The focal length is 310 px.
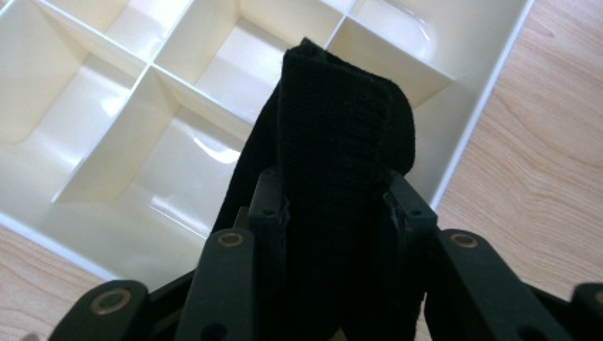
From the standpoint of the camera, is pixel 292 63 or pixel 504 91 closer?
pixel 292 63

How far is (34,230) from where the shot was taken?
0.279 feet

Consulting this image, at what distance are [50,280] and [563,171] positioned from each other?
0.297 metres

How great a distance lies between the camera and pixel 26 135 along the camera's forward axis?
156 millimetres

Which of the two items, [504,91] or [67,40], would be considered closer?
[67,40]

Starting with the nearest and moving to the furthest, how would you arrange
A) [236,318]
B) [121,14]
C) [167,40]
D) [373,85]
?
[236,318] < [373,85] < [167,40] < [121,14]

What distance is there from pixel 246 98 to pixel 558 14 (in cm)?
21.5

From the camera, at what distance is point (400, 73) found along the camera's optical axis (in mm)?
150

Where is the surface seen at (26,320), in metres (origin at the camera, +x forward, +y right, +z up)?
(0.150, -0.134, -0.073)

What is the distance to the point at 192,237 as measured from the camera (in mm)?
161

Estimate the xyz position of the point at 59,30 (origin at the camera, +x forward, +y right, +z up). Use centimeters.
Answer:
(14.2, -11.2, 6.5)

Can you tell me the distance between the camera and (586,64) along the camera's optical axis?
0.204 metres

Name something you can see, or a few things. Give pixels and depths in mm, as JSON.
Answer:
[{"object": "folded black fabric strap", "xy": [334, 135], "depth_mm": 76}, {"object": "white compartment tray", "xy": [87, 100], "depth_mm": 164}]

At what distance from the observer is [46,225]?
0.301ft

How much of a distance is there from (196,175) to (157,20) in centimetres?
9.1

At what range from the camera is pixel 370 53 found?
0.148 meters

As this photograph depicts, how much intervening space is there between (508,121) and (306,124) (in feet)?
0.568

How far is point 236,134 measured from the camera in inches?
6.39
